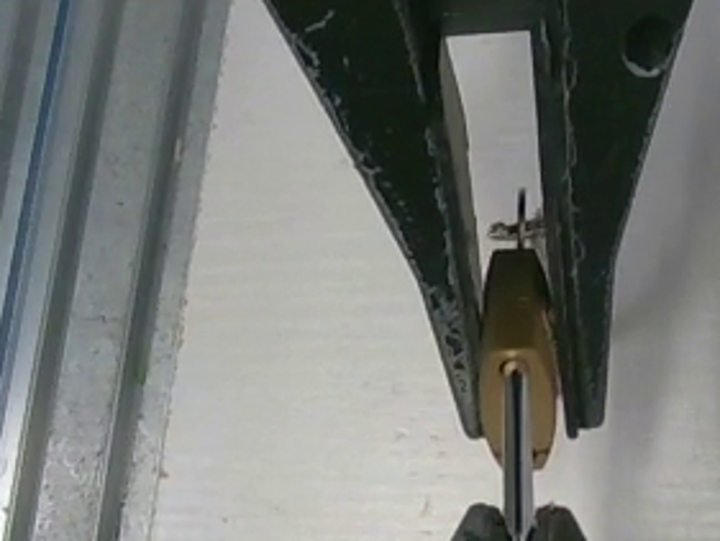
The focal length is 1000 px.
Query: What's the depth of the spot at (167,273) in this frame, in centimeters? Number only.
Result: 30.4
Query: I'd like the distance from the camera to the spot at (260,393). Measure in centimeters. Number only.
Result: 27.7
Query: Looking at this photo, what's the depth of the spot at (126,47), in centimeters? Number only.
Result: 33.7
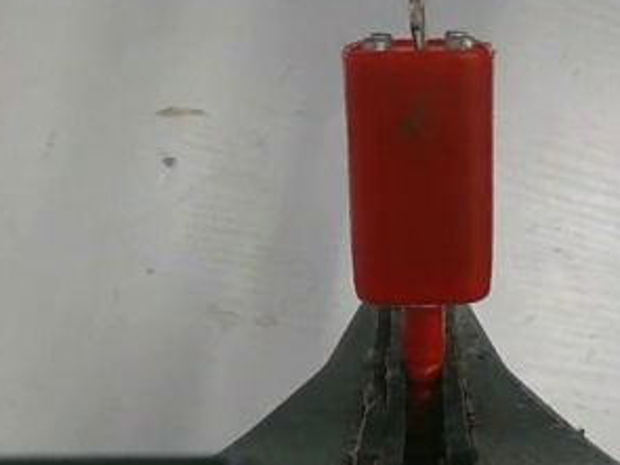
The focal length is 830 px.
Query: What's the depth of the spot at (406,139) in this frame, in centimeters? Number only.
Result: 9.5
Query: I'd like the distance from the camera to the spot at (335,11). Measure in centimeters. Number only.
Result: 28.0
Query: Looking at this photo, what's the depth of the spot at (467,356), in centimeters? Number only.
Result: 10.9
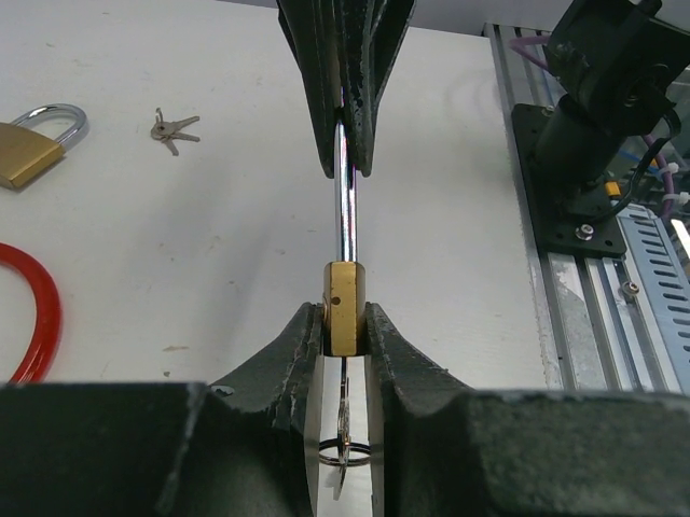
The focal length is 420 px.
Query: What's the depth of the spot at (154,52) in this frame, in centimeters? Number only.
Result: 46.5
Query: I'd like the distance from the camera to the spot at (54,206). Measure in centimeters. Number only.
Result: 32.0
Query: Looking at this photo, what's the depth of the spot at (160,166), in centimeters? Number only.
Result: 35.5
